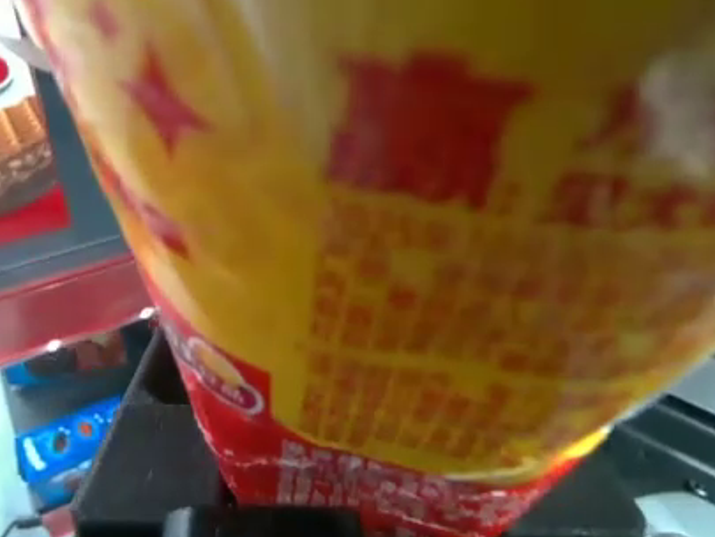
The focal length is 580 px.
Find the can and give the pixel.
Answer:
(470, 202)

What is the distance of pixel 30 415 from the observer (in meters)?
0.57

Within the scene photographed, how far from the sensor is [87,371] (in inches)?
24.31

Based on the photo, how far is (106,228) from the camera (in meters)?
0.28

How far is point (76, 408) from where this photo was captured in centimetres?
58.7
